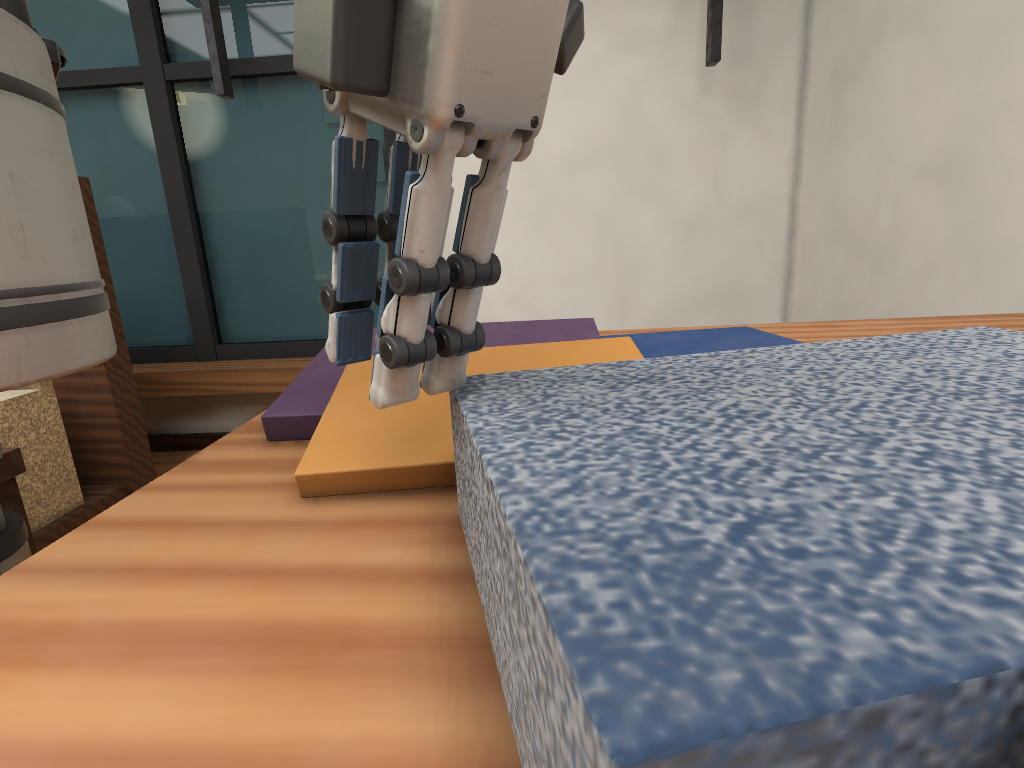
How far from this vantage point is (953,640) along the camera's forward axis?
0.10 m

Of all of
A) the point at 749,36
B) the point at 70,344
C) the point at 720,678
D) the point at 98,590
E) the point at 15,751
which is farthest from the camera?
the point at 749,36

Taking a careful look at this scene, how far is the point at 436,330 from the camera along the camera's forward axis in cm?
25.0

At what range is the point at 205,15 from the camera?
6.657 ft

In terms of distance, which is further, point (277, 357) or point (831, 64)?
point (277, 357)

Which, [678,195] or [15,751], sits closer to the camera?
[15,751]

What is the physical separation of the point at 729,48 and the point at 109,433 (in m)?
2.61

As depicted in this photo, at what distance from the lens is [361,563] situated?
0.913 feet

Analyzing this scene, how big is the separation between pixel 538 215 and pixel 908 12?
1.33 meters

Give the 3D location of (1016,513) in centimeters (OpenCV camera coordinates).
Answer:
(12.3, 3.1, 13.4)

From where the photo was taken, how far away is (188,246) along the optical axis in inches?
93.07

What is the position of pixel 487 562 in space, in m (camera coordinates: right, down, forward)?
(-0.009, 0.065, 0.201)

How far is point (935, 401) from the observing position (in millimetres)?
220

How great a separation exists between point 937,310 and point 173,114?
2.79m

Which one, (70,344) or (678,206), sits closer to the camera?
(70,344)

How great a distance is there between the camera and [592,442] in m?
0.20

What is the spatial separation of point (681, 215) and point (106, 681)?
2444mm

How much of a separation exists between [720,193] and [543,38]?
238.9 centimetres

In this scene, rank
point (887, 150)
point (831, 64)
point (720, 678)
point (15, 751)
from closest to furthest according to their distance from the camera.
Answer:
1. point (720, 678)
2. point (15, 751)
3. point (887, 150)
4. point (831, 64)

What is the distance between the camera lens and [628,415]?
222mm

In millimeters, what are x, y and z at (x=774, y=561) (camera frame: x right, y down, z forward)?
(57, 39, 120)

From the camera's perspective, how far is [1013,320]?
2.753 feet

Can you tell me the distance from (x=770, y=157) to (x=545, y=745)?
102.04 inches
